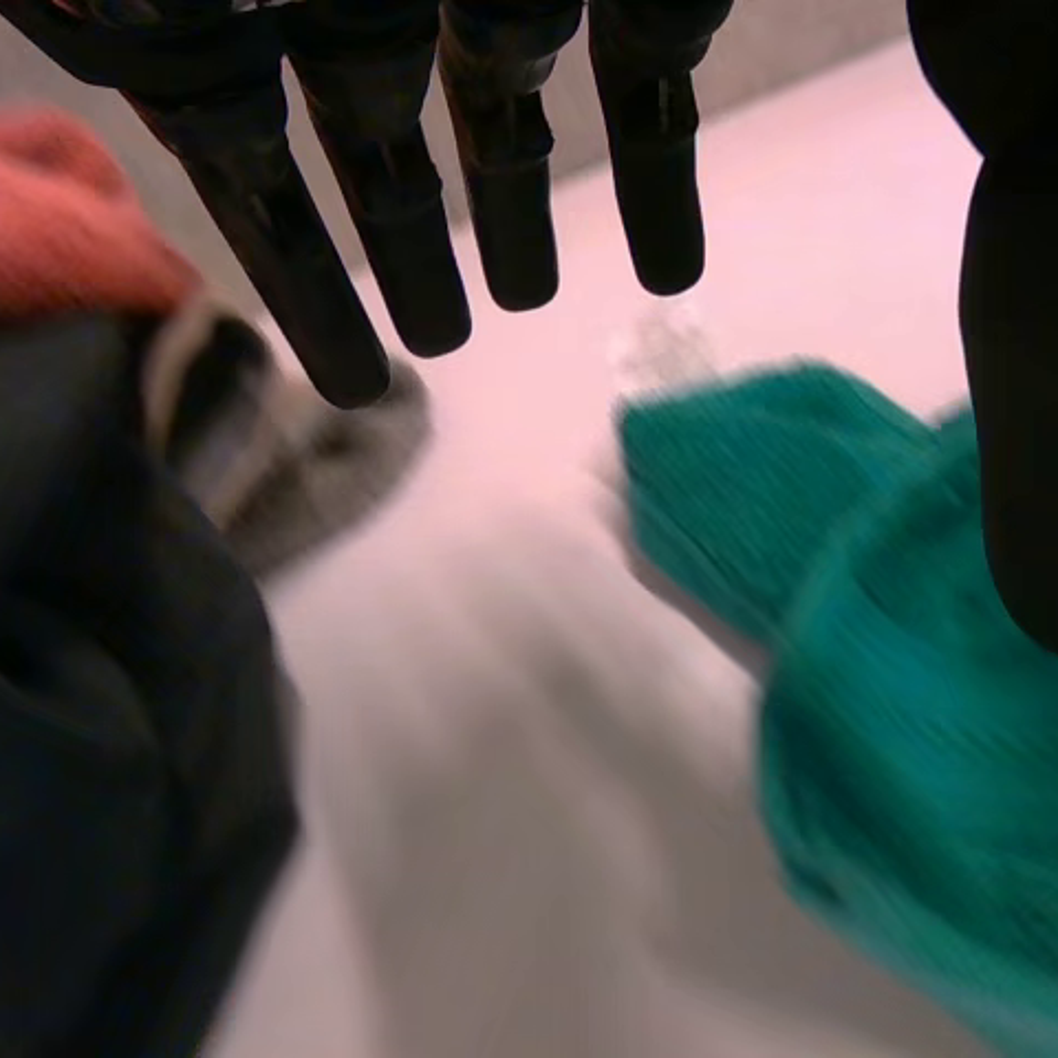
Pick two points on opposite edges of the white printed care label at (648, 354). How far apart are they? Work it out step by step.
Real span ≈ 4.5 cm
Edges: (614, 365), (709, 337)
Span in pixels = √((709 - 614)² + (365 - 337)²) = 99 px
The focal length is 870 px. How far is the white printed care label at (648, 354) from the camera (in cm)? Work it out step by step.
Depth = focal length × real span / span in pixels = 870 × 4.5 / 99 = 39.5 cm
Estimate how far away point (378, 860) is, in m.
0.215
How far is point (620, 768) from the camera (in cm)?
22.1
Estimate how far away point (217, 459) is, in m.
0.274
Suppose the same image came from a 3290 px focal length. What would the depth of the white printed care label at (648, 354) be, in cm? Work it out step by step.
Depth = focal length × real span / span in pixels = 3290 × 4.5 / 99 = 149.5 cm
